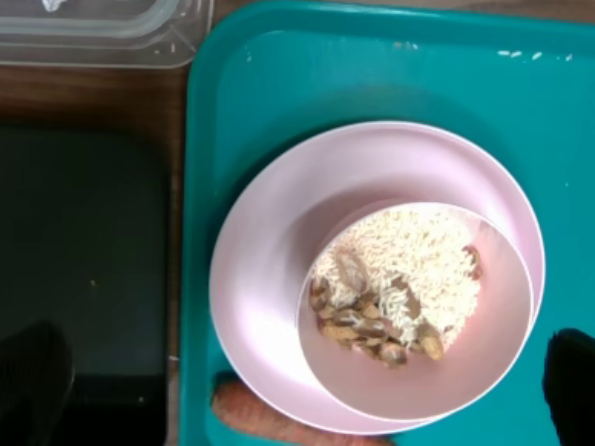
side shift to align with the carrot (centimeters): 4 left
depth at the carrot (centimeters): 28
